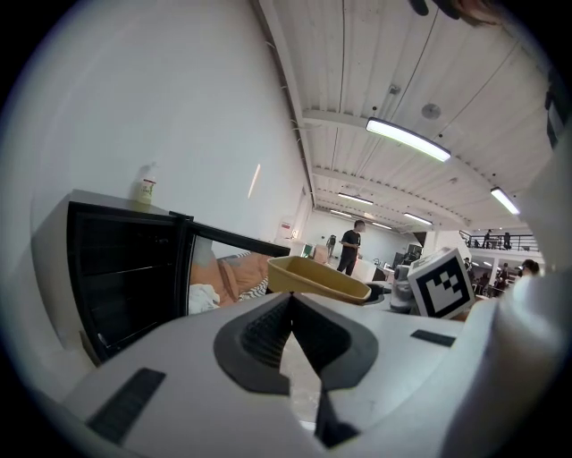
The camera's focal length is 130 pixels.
As far as I can tell, the container at <317, 278> is 27 cm from the camera.
For the spot at <360, 314> versus the spot at <209, 157>, the deeper object is the spot at <209, 157>.
Seen from the camera, the spot at <266, 218> lies at a depth of 206 cm.
In terms of distance to the camera, between the spot at <173, 223> and the spot at <320, 224> the larger belongs to the spot at <320, 224>.
The spot at <242, 131> has a depth from the camera of 100 cm.
The image puts the spot at <391, 236> at a depth of 405 cm.
From the container at <317, 278> to the spot at <242, 131> it is 128 cm.
